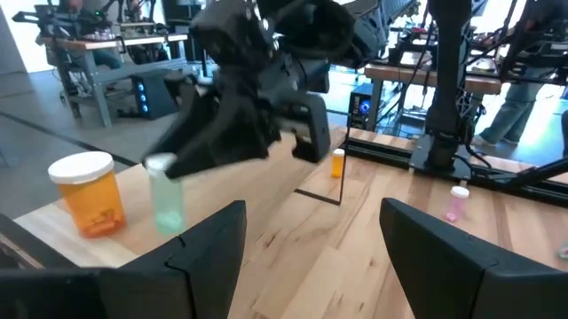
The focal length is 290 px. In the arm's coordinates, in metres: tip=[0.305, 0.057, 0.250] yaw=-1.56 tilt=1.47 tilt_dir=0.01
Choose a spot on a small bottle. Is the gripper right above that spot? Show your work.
Small bottle: at (166, 190)
Spot straight below the gripper: below the image
Error right in the image ≈ -0.102 m
Error up in the image ≈ 0.101 m
Image right, in the arm's axes = (cos(yaw), sin(yaw)) = (cos(-1.56), sin(-1.56)) = (0.011, -1.000)
Image up, in the arm's axes = (-sin(yaw), cos(yaw)) = (1.000, 0.011)
Move = error right · image right + error up · image up = -0.102 · (0.011, -1.000) + 0.101 · (1.000, 0.011) = (0.100, 0.103) m
Goal = tip + move = (0.305, 0.057) + (0.100, 0.103) = (0.405, 0.160) m
Length of the move = √(0.100² + 0.103²) = 0.144 m
Lined up (within 0.02 m)? 0.144 ≥ 0.02, so no
